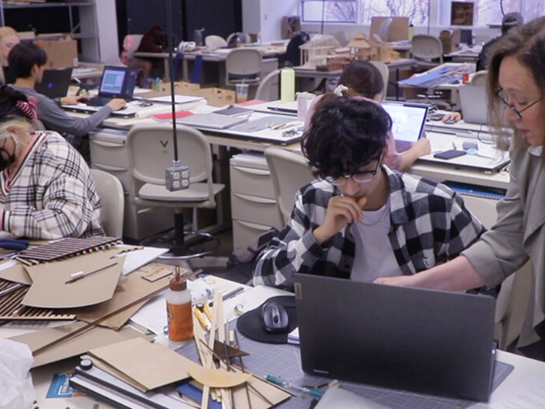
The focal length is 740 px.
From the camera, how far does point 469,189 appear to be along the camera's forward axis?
3025mm

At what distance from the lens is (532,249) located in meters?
1.42

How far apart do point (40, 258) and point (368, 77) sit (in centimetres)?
175

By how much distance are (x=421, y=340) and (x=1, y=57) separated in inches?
182

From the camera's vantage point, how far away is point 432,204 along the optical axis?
181 centimetres

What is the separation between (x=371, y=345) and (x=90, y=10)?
28.4 feet

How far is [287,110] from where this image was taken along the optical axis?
430 cm

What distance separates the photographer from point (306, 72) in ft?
23.3

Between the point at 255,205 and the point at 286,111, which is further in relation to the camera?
the point at 286,111

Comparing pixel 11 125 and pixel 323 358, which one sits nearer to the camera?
pixel 323 358

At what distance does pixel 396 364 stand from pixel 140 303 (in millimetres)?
674

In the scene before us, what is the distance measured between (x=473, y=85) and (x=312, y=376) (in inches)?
126

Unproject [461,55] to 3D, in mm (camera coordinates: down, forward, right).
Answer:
(-1728, 8443, 2184)

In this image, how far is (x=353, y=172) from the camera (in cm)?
171

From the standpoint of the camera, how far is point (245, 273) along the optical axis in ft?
8.20

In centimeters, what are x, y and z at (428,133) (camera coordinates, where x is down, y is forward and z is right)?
(-36, 371, 79)

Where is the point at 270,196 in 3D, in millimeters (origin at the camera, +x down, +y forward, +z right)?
(-35, 3506, -8)

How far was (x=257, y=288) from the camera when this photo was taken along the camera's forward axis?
179 cm

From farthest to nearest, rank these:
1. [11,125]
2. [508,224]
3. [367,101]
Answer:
[11,125] → [367,101] → [508,224]

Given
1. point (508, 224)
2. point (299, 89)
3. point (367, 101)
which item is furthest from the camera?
point (299, 89)

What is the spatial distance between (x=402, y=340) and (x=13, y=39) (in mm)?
4614

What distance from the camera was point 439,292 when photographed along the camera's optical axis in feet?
3.85

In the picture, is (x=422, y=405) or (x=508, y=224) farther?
(x=508, y=224)
